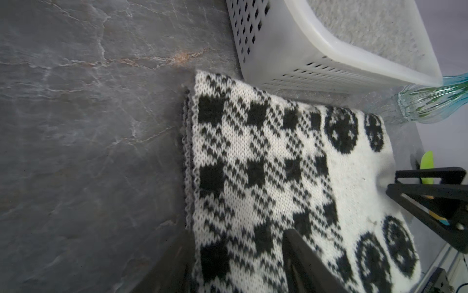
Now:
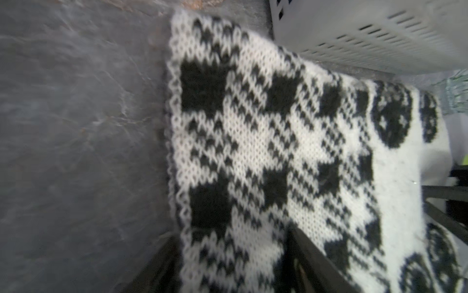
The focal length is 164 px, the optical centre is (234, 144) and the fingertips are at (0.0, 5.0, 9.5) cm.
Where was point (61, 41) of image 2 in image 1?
[93, 90]
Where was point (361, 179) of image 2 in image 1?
[318, 173]
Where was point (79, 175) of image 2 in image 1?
[103, 180]
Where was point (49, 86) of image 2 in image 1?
[85, 120]
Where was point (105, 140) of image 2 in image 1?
[121, 155]
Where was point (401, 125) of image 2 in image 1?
[350, 137]
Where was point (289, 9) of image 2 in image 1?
[248, 58]
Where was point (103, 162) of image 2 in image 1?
[119, 171]
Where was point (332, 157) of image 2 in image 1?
[294, 156]
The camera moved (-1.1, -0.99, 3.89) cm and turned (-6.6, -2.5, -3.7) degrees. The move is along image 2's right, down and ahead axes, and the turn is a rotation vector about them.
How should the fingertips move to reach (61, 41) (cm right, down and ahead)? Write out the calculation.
Same point in image 1: (93, 90)
Lens distortion: small
Corrected for the turn = (93, 90) rotated by (6.6, 2.5, 3.7) degrees = (103, 61)
Shift in x = 103 - 61 = 42 px
Pixels from centre = 103 - 234 = -131 px
Depth = (focal length × move right - pixels from centre × move ahead) / shift = (164 × (-1.1) - (-131) × 3.89) / 42 = (-180.4 - (-509.59)) / 42 = 329.19 / 42 = 7.8 cm
Right of the camera ≈ -8.2 cm
Down from the camera ≈ -4.6 cm
Offset = (right, down, depth) - fingertips = (-8.2, -4.6, 7.8) - (0.0, 5.0, 9.5) = (-8.2, -9.6, -1.7) cm
Would the fingertips close on that exact spot? no
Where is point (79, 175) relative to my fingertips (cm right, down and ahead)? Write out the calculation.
Same point in image 1: (103, 180)
Lens distortion: small
Corrected for the turn = (103, 180) rotated by (6.6, 2.5, 3.7) degrees = (115, 152)
Shift in x = 115 - 79 = 36 px
Pixels from centre = 115 - 234 = -119 px
Depth = (focal length × move right - pixels from centre × move ahead) / shift = (164 × (-1.1) - (-119) × 3.89) / 36 = (-180.4 - (-462.91)) / 36 = 282.51 / 36 = 7.8 cm
Right of the camera = (x - centre x) × depth / focal length = (79 - 234) × 7.8 / 164 = -7.4 cm
Down from the camera = (y - centre y) × depth / focal length = (175 - 144) × 7.8 / 164 = 1.5 cm
Offset = (right, down, depth) - fingertips = (-7.4, 1.5, 7.8) - (0.0, 5.0, 9.5) = (-7.4, -3.5, -1.7) cm
Would the fingertips close on that exact spot? no
